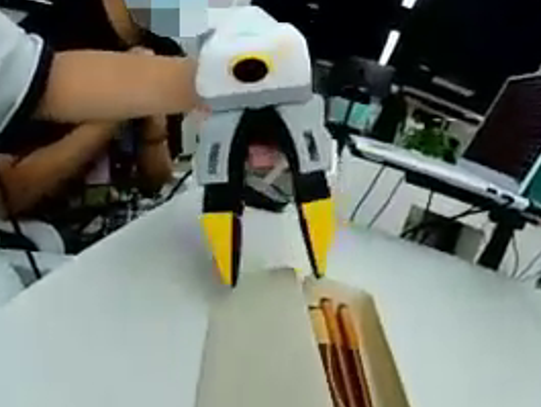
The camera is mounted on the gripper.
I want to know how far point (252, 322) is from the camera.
228 mm
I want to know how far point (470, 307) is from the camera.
408 mm
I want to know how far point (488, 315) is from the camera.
398 mm
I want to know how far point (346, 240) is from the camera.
525 mm
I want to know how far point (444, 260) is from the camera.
565 mm
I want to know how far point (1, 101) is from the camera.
365 mm
